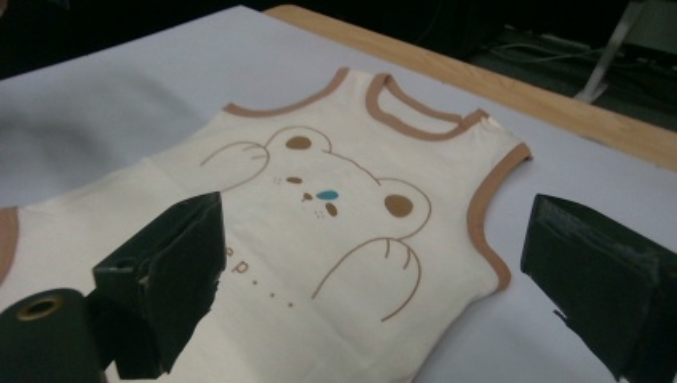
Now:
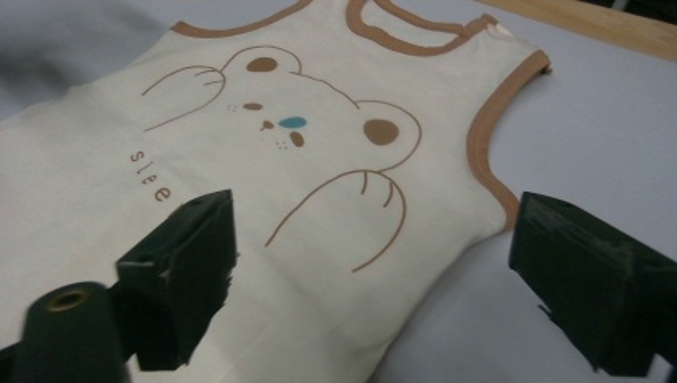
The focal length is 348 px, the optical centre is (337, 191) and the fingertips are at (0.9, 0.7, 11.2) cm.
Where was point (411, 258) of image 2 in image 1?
[426, 311]
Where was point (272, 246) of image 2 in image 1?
[317, 299]
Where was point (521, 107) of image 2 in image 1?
[509, 189]
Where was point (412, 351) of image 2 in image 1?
out of view
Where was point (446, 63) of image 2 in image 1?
[449, 148]
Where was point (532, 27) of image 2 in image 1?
[517, 119]
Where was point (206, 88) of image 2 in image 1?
[254, 162]
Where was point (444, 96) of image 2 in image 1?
[448, 177]
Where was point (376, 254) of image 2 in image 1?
[399, 307]
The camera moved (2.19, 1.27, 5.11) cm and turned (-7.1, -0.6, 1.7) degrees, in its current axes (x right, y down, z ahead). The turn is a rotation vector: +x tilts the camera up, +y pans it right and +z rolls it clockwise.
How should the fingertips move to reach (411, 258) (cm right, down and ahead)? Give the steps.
Match in image 1: (426, 311)
Lens distortion: small
With the camera's turn undone = (426, 311) rotated by (7.1, 0.6, -1.7) degrees = (430, 262)
Parallax in x = 430 - 411 = 19 px
Pixels from centre = 430 - 337 = 93 px
Depth = (focal length * move right - pixels from centre * move ahead) / parallax = (348 * 2.19 - 93 * 5.11) / 19 = (762.12 - 475.23) / 19 = 286.89 / 19 = 15.1 cm
Right of the camera = (x - centre x) * depth / focal length = (411 - 337) * 15.1 / 348 = 3.2 cm
Down from the camera = (y - centre y) * depth / focal length = (258 - 191) * 15.1 / 348 = 2.9 cm
Offset = (right, down, depth) - fingertips = (3.2, 2.9, 15.1) - (0.9, 0.7, 11.2) = (2.3, 2.2, 3.9) cm
Between the fingers? no
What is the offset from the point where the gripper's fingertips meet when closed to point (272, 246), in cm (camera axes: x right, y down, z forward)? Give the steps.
Match in image 1: (317, 299)
Lens distortion: small
With the camera's turn undone = (317, 299) rotated by (7.1, 0.6, -1.7) degrees = (324, 254)
Parallax in x = 324 - 272 = 52 px
Pixels from centre = 324 - 337 = -13 px
Depth = (focal length * move right - pixels from centre * move ahead) / parallax = (348 * 2.19 - (-13) * 5.11) / 52 = (762.12 - (-66.43)) / 52 = 828.55 / 52 = 15.9 cm
Right of the camera = (x - centre x) * depth / focal length = (272 - 337) * 15.9 / 348 = -3.0 cm
Down from the camera = (y - centre y) * depth / focal length = (246 - 191) * 15.9 / 348 = 2.5 cm
Offset = (right, down, depth) - fingertips = (-3.0, 2.5, 15.9) - (0.9, 0.7, 11.2) = (-3.9, 1.8, 4.7) cm
Between the fingers? no
